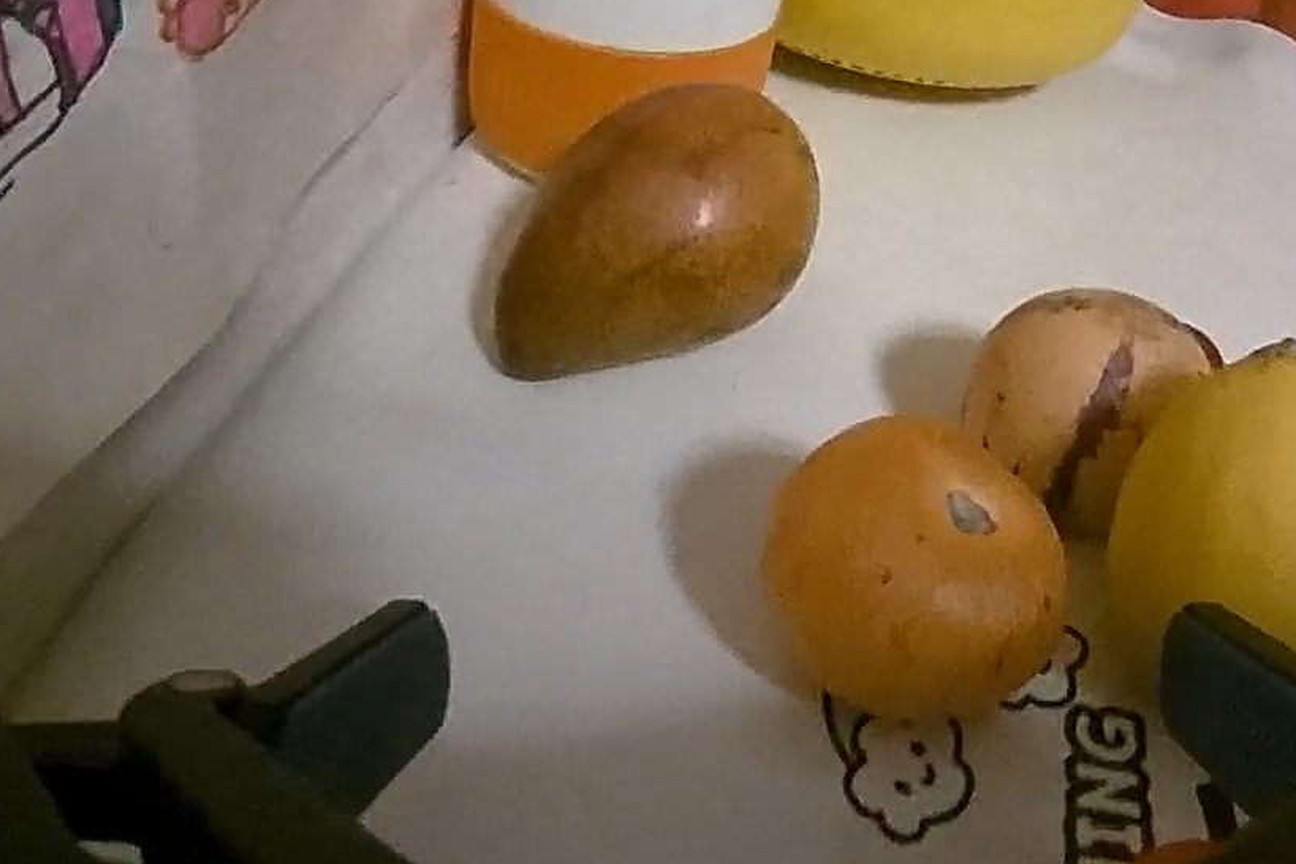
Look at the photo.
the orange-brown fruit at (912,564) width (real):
4.7 centimeters.
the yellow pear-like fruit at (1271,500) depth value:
16.6 centimeters.
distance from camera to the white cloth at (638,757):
16.7 centimeters.
